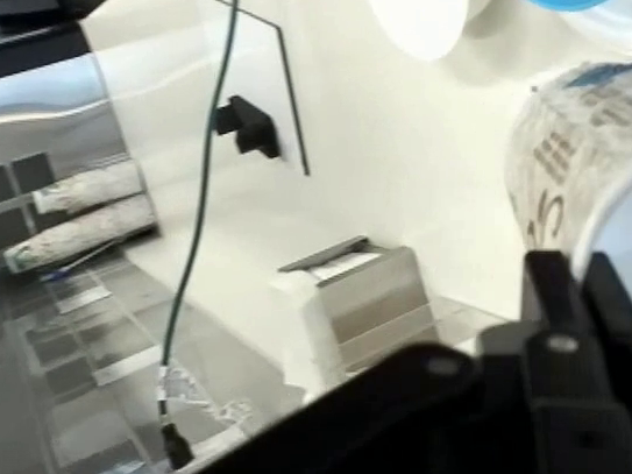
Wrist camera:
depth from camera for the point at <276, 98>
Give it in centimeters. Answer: 116.3cm
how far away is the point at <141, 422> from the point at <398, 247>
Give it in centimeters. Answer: 52.1cm
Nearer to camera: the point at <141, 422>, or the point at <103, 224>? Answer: The point at <141, 422>
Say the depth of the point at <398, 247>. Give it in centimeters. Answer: 95.5cm
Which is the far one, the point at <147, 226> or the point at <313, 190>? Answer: The point at <147, 226>
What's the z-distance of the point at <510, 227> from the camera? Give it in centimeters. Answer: 73.2cm
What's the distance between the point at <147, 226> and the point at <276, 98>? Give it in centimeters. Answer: 133.0cm
